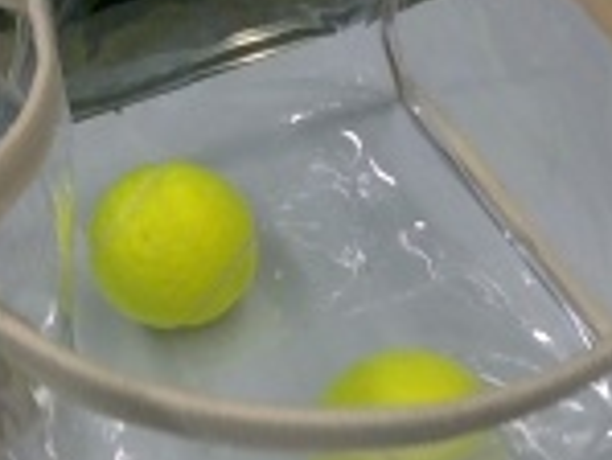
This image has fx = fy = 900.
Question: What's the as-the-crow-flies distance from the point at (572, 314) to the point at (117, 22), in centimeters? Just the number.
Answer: 22.7

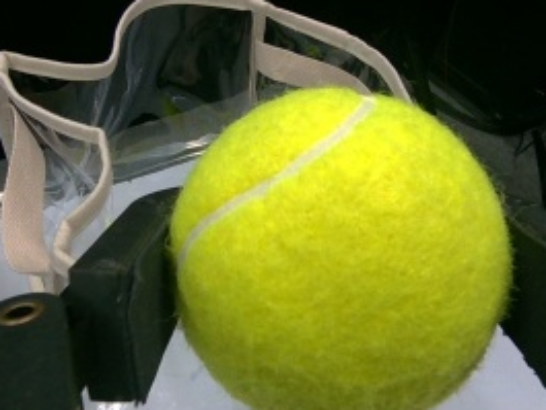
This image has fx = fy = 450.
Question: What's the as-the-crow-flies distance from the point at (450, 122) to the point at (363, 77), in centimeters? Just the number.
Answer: 141.8

